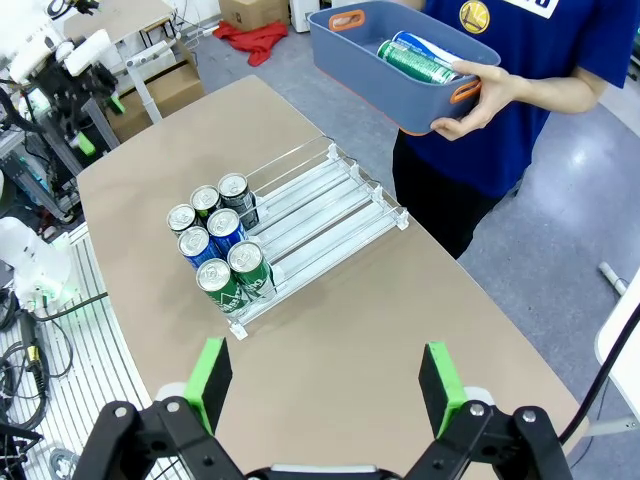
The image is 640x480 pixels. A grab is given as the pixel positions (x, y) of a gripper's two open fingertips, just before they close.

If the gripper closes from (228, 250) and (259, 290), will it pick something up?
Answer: Yes

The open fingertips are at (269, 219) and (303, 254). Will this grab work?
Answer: No

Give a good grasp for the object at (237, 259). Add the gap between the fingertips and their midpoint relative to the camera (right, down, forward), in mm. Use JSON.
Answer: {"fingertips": [[212, 311], [223, 256]], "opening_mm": 89, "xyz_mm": [-152, 52, 522]}

